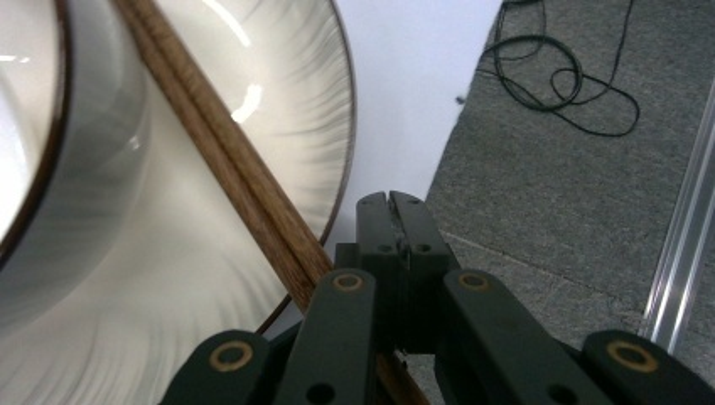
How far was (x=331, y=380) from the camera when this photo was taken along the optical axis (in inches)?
1.96

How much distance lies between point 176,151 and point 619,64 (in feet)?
3.542

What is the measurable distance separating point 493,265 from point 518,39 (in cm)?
54.1

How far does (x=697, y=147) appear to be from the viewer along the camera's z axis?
2.858ft

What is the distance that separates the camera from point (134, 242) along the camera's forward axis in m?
0.125

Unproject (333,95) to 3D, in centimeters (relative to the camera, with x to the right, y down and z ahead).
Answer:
(-0.8, -3.4, 11.6)

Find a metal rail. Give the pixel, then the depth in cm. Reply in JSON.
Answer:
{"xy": [683, 220], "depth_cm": 84.8}

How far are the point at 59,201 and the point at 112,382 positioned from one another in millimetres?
72

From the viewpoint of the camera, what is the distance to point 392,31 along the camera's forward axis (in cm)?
14.8

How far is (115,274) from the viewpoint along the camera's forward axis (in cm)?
12.3

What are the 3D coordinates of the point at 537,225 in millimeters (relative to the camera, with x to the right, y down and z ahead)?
(409, 53, 830)

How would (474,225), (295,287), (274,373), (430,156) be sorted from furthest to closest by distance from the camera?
1. (474,225)
2. (430,156)
3. (295,287)
4. (274,373)

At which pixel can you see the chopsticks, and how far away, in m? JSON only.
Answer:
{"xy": [228, 169], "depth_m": 0.097}

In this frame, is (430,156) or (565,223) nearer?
(430,156)

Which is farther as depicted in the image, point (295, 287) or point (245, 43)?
point (245, 43)

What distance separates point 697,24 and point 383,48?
1.189 metres

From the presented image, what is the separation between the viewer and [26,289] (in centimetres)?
6.8

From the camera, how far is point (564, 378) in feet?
0.162

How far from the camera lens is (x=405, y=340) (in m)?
0.081
